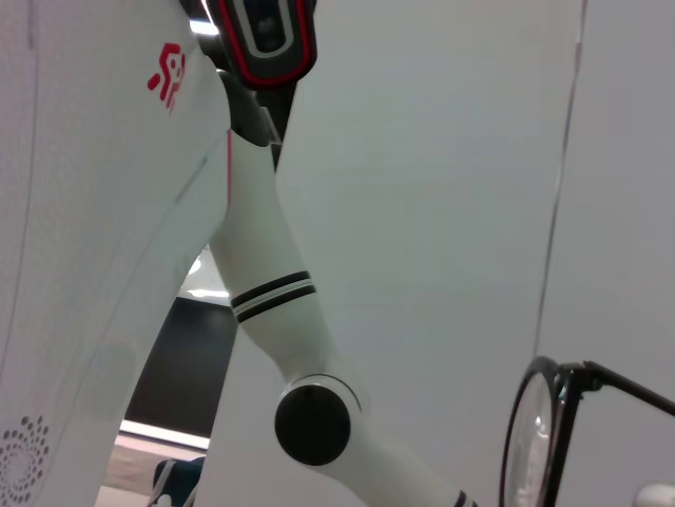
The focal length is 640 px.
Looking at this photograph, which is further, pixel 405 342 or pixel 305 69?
pixel 405 342

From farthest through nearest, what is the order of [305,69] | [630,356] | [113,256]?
[630,356], [305,69], [113,256]

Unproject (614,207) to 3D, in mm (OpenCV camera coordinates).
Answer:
(328, -59, 783)

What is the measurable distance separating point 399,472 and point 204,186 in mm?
236

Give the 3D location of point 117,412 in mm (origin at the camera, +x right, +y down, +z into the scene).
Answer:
(-116, 80, 330)

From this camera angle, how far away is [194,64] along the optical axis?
12.18 inches

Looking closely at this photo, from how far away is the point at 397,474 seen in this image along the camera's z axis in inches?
17.45

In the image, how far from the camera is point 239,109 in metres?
0.432

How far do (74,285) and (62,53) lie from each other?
0.092 m

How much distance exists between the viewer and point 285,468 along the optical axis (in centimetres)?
75.3

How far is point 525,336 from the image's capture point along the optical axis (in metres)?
0.764

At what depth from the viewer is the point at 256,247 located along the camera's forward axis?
17.60 inches

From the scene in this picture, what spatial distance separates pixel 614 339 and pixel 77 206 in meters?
0.673

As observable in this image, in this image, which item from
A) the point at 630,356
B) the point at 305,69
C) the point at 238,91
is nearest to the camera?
the point at 305,69

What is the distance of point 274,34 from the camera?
32.5 cm

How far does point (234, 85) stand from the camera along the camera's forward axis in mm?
421

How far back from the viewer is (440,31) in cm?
85.2

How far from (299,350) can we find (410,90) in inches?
19.51

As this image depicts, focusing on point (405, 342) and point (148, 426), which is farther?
point (148, 426)

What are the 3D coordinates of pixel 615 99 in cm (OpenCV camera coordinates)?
(33.9, -19.5, 80.7)

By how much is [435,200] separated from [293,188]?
0.182m

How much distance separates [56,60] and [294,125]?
2.156 ft

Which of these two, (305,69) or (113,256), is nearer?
(113,256)
